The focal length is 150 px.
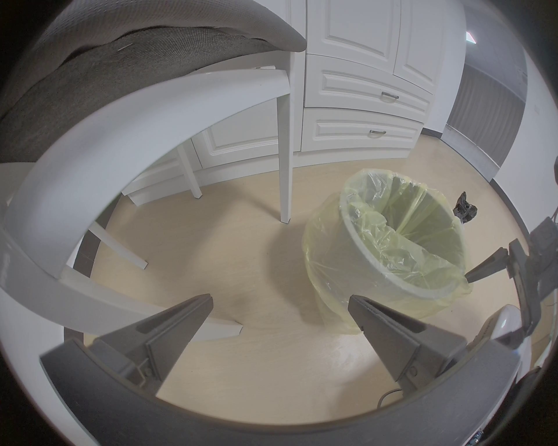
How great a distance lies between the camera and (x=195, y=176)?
555mm

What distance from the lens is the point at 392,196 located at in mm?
243

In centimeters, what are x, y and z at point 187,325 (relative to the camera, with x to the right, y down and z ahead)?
(-4.8, 5.3, 6.2)

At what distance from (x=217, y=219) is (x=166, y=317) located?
46.6cm

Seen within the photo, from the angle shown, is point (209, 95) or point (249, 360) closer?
point (209, 95)

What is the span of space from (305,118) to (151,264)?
731 millimetres

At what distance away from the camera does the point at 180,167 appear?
490mm

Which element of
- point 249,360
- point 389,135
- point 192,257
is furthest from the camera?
point 389,135

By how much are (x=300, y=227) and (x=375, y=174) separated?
0.896ft

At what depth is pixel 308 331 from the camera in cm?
28.7

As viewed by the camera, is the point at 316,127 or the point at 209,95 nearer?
the point at 209,95

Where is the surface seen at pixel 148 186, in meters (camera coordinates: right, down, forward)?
(-0.551, -0.156, 0.504)

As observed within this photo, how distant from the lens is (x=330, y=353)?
0.832 feet

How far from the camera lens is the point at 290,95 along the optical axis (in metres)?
0.20

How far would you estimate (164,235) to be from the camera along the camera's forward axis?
0.46 meters

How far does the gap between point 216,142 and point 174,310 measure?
0.55 m

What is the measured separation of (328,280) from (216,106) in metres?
0.22

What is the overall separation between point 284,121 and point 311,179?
0.39 metres

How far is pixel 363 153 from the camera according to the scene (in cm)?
67.1

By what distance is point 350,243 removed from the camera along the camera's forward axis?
0.15 meters

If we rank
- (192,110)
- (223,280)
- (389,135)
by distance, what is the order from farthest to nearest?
1. (389,135)
2. (223,280)
3. (192,110)

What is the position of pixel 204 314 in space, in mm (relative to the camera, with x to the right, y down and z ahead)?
(-47, 59, 82)

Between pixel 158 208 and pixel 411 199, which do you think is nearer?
pixel 411 199
